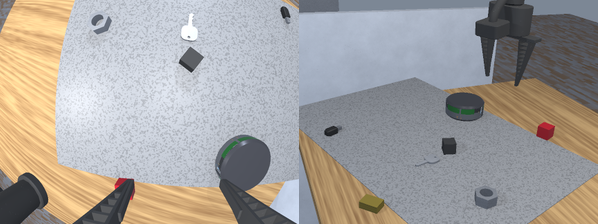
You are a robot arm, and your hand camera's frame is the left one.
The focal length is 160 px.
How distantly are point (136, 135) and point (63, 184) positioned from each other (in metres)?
0.188

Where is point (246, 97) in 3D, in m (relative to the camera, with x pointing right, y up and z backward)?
(0.145, 0.022, -0.200)

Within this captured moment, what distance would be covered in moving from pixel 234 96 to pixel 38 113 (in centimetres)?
33.9

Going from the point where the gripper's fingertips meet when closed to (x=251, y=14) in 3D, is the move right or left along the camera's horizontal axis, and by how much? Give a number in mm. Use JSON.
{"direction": "right", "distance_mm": 150}

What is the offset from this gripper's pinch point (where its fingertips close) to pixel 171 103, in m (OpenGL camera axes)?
(0.011, 0.063, -0.115)

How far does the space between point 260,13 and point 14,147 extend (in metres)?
0.576

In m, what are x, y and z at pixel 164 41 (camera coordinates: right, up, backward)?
(0.020, 0.102, -0.207)

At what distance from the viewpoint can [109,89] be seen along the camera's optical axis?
0.728 feet

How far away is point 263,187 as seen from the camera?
0.683 ft

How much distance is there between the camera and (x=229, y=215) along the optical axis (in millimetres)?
220

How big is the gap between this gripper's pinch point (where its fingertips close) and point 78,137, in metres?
0.192

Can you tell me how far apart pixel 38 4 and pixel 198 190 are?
49.7 cm

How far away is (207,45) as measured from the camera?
0.657ft

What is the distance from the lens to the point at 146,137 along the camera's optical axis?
22.2cm

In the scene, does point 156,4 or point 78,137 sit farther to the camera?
point 78,137

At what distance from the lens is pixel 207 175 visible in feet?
0.711

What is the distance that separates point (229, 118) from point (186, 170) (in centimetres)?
10.1

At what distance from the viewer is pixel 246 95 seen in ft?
0.655

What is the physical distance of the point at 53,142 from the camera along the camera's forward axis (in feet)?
0.802

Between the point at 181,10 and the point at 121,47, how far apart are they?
4.29 inches

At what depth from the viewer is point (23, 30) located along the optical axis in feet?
0.776

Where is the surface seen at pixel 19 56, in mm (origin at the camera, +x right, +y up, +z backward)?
(-288, 119, -242)
